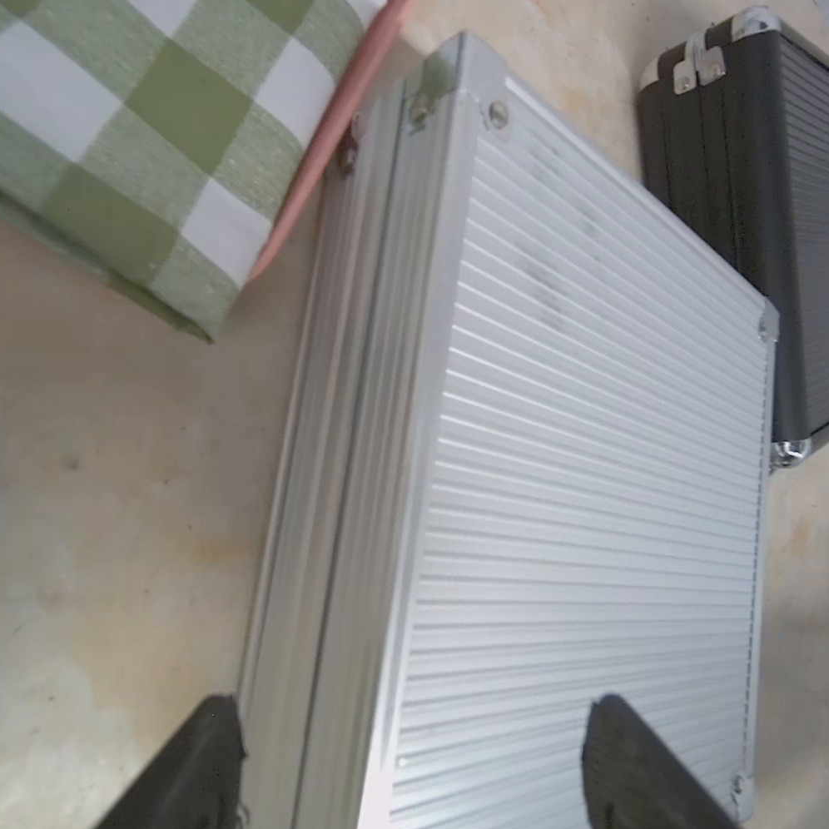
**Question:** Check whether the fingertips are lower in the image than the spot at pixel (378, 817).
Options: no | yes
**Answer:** no

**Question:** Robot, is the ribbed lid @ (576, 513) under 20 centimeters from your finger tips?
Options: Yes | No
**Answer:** Yes

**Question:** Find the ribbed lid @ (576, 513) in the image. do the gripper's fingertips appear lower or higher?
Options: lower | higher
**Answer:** lower

